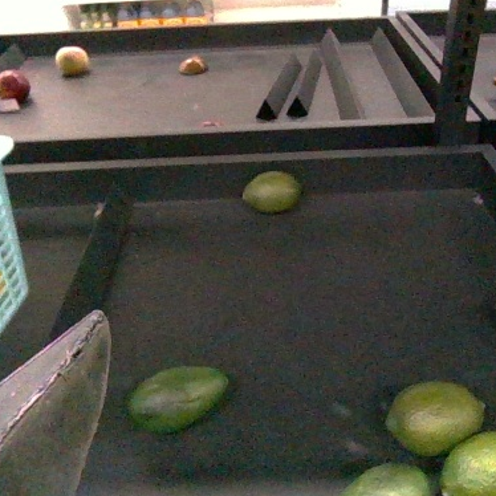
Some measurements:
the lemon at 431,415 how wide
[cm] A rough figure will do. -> 8
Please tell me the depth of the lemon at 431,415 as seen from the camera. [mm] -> 475
